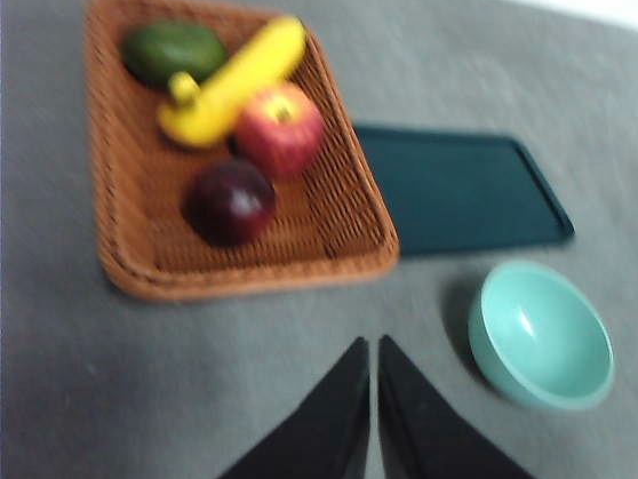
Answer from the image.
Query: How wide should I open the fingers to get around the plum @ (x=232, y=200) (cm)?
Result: Looks like 6.2 centimetres.
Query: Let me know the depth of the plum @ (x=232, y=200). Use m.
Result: The camera is 0.346 metres from the plum @ (x=232, y=200).
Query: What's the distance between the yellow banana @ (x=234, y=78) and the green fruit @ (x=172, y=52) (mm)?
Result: Approximately 52 millimetres.
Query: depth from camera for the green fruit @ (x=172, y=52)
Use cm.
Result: 41.8 centimetres or so.
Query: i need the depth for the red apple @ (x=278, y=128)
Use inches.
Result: Maybe 15.3 inches.
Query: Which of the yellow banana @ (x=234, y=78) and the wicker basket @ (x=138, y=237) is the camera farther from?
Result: The yellow banana is the farther one.
